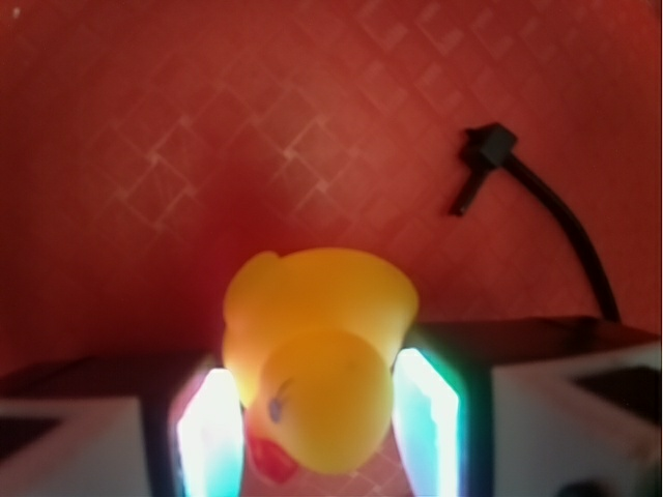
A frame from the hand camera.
Comparing pixel (608, 84) and pixel (54, 21), the smaller distance from the camera belongs to pixel (54, 21).
Pixel (531, 19) appears at a camera distance of 6.0 cm.
Pixel (259, 227) has a depth from the camera of 5.8 cm.
The distance between the lens and pixel (486, 90) is 6.1 cm.
The estimated depth of pixel (145, 240) from the camera is 5.4 cm.
Measured point to point, pixel (486, 90) and pixel (145, 240) are 6.6 cm apart.
distance from pixel (54, 21) to pixel (608, 84) is roughly 10.5 cm
